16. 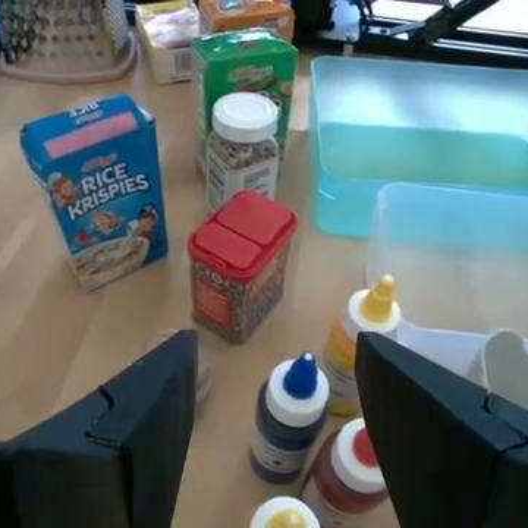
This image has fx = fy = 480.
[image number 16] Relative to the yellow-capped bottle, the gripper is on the left.
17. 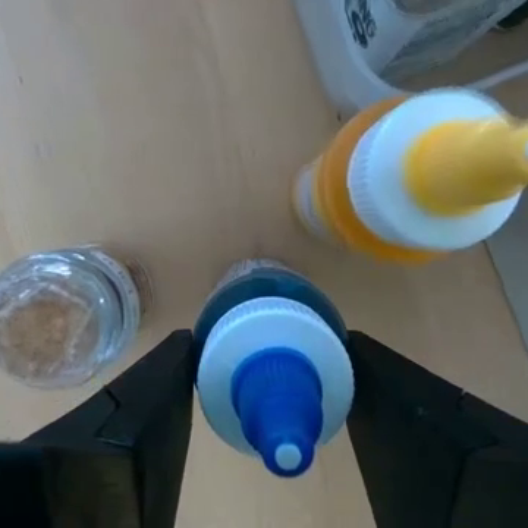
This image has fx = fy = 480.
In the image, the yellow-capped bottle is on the right.
